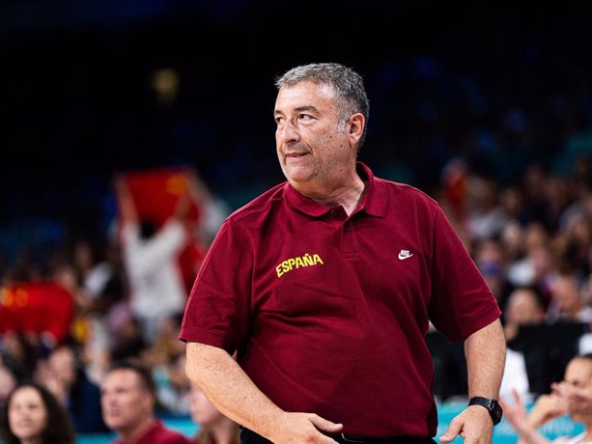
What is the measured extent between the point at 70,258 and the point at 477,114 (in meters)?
5.33

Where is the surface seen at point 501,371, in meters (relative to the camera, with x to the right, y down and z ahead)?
(0.60, 0.43, 7.01)

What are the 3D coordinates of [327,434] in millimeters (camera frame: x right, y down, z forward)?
(85, 570, 6468)

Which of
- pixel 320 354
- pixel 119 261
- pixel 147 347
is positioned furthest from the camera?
pixel 119 261

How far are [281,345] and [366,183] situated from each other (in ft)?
2.23

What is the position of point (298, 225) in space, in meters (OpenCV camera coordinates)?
(0.01, 0.01, 6.83)

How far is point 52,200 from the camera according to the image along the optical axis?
35017mm

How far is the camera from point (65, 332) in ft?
73.7

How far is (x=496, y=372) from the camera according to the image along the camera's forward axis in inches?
274

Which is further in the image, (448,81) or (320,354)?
(448,81)

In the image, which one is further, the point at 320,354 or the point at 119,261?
the point at 119,261

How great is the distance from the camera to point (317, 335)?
657cm

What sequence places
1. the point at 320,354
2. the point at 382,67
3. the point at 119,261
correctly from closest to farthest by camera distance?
1. the point at 320,354
2. the point at 119,261
3. the point at 382,67

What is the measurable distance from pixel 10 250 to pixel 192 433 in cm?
2058

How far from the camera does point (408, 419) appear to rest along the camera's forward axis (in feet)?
21.8

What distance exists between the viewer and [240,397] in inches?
254

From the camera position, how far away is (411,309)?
22.4ft

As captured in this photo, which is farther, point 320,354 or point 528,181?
point 528,181

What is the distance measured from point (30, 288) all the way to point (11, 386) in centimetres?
636

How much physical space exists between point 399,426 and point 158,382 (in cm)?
1036

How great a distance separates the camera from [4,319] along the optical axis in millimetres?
22919

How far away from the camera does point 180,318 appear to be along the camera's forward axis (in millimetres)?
22787

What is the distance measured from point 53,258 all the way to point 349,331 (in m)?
22.9
